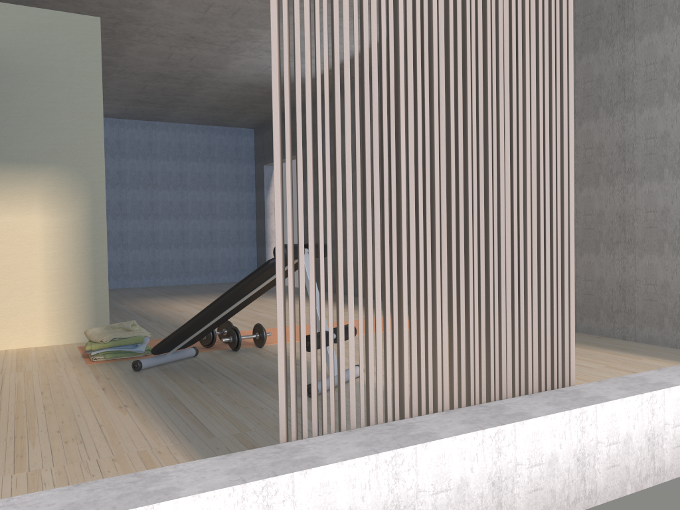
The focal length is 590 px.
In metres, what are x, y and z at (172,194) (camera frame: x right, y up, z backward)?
(-2.84, 1.02, -10.03)

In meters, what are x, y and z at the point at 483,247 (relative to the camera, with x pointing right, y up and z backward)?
(0.44, 0.02, -1.83)

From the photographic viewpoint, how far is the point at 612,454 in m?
1.82

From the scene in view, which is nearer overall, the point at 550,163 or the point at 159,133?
the point at 550,163

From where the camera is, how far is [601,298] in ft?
14.4

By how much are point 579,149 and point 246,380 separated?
3078mm

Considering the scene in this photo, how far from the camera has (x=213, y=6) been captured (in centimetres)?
502

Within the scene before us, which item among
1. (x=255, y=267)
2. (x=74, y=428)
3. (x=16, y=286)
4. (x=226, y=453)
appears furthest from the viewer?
(x=255, y=267)

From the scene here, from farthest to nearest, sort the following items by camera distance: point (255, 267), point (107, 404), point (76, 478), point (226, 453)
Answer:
point (255, 267), point (107, 404), point (226, 453), point (76, 478)

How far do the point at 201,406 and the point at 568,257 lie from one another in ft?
5.77

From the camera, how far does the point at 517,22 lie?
6.19ft

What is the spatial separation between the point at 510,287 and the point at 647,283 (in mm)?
2694

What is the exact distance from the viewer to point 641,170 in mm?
4079

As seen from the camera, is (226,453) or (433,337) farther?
(226,453)

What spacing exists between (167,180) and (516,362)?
8.95m

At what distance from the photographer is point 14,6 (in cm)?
429

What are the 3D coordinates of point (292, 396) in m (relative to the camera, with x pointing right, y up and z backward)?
(-0.12, -0.37, -1.53)

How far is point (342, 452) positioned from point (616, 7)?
13.4ft

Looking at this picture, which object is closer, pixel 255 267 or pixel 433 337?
pixel 433 337

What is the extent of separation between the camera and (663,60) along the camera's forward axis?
3.92 metres

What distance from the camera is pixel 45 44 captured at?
439 cm

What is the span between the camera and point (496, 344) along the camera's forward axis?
1.86 meters

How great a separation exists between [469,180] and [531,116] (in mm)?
347
